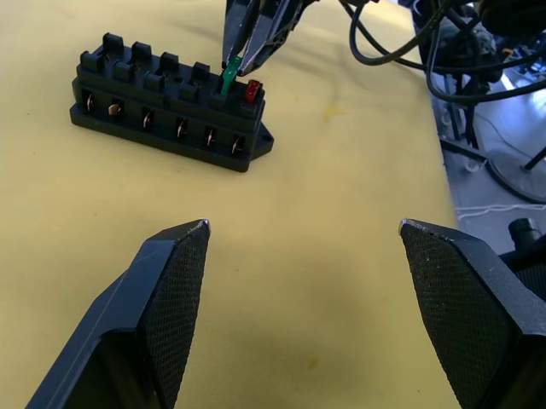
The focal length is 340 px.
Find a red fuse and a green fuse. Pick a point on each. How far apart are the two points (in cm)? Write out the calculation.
Red fuse: at (254, 85), depth ≈ 17.1 cm
Green fuse: at (230, 74), depth ≈ 16.7 cm
Offset across the image ≈ 1.2 cm
Depth offset = 17.1 − 16.7 = 0.4 cm
Total distance = √(offset across the image² + depth offset²) = √(1.2² + 0.4²) = 1.3 cm
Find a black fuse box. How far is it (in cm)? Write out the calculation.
Pixel: (137, 95)
Opposite edges: (76, 74), (267, 130)
Size in the image = √((267 − 76)² + (130 − 74)²) = 199 px
Real size ≈ 10.1 cm
Depth = focal length × real size ÷ size in the image = 340 × 10.1 ÷ 199 = 17.3 cm
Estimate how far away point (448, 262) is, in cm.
7.3
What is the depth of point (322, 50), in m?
0.313
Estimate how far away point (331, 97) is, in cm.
26.1
